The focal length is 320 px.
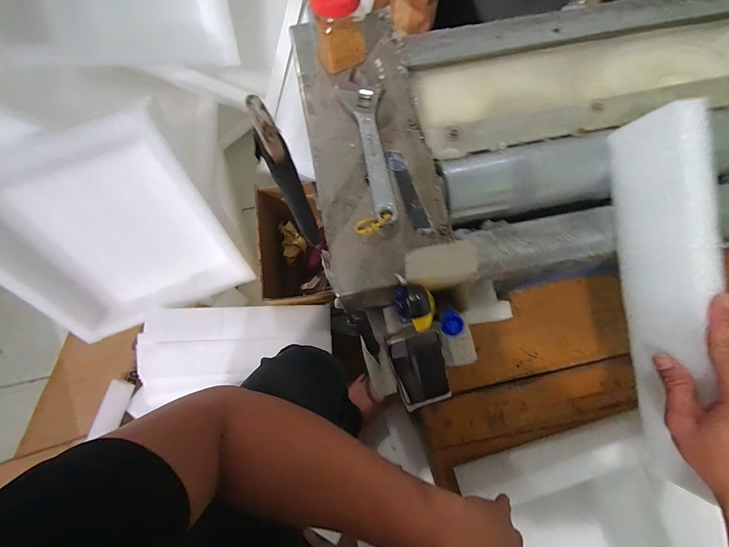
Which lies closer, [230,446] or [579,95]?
[230,446]

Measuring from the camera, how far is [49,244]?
73.5cm

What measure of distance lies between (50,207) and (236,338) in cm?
45.8

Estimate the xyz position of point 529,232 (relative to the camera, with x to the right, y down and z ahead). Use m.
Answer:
(0.198, -0.049, 0.379)

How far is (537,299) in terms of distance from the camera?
60.6 cm

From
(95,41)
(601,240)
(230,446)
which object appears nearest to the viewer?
(230,446)

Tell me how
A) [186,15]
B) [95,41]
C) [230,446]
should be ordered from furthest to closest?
[186,15] > [95,41] > [230,446]

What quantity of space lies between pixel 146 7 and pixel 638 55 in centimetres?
91.9

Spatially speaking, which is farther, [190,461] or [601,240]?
[601,240]

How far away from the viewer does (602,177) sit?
0.357m

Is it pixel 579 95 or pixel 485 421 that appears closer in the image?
pixel 579 95

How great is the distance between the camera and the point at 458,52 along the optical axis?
0.435 meters

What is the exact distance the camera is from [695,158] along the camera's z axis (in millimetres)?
278

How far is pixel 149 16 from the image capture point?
686 mm

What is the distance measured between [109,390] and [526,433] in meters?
1.013

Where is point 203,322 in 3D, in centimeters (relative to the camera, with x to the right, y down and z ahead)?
(-36.7, 11.1, 72.3)

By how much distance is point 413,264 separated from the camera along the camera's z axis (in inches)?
11.20

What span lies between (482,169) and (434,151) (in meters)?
0.059

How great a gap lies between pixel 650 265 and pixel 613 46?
0.328 meters

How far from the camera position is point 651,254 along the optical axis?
0.318 m

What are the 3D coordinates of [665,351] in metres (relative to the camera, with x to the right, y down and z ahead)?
(0.300, 0.078, 0.315)

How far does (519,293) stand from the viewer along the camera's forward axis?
23.83 inches

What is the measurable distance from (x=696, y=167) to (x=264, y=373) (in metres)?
0.496
